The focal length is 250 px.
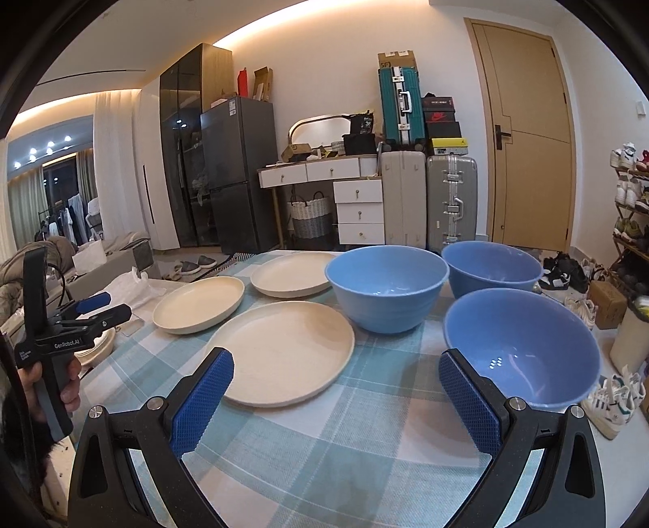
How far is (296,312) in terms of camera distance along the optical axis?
415 millimetres

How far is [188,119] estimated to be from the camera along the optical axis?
204.8 cm

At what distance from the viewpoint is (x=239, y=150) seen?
76.52 inches

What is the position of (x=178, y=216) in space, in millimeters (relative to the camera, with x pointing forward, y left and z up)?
(2665, 2022, 841)

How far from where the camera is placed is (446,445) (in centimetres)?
19.1

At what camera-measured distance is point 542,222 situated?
180.4 cm

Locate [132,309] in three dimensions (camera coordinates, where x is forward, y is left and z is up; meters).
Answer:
(0.670, 0.731, -0.099)

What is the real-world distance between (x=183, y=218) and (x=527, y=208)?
3898 millimetres

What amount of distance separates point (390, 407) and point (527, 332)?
7.82 inches

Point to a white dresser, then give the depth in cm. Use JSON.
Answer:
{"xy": [357, 206], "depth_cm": 190.7}

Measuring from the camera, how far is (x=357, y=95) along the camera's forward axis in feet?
6.219

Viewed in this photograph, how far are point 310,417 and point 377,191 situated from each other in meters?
1.801

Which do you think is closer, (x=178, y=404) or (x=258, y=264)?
(x=178, y=404)

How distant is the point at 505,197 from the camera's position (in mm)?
1870

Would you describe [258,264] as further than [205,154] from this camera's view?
No

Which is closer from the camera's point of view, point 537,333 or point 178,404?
point 178,404

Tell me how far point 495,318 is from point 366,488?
0.243m

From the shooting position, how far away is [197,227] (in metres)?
2.663
